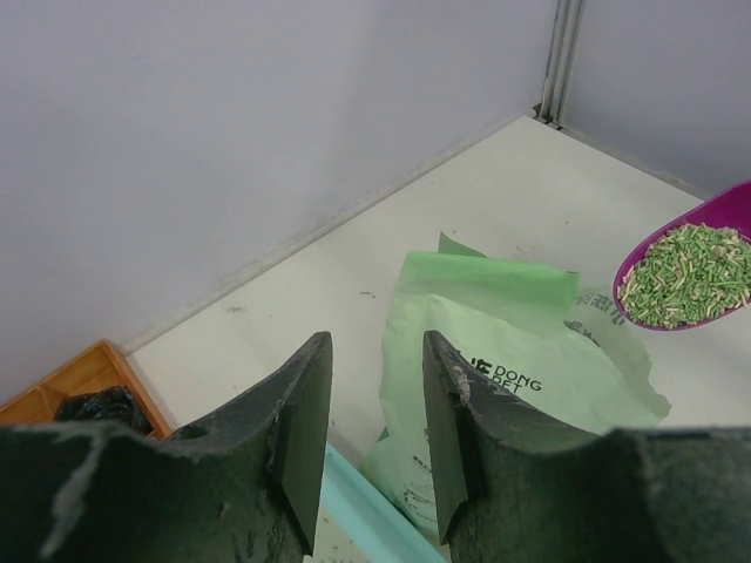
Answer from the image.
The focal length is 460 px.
How big is the sideways gap from the hand to the bag at 552,339, and which way?
A: right by 0.11 metres
B: left by 0.11 metres

A: right by 0.11 metres

How far should the hand move laterally to line up with the scoop at 729,210?
A: right by 0.20 metres
B: left by 0.20 metres

A: right by 0.20 metres

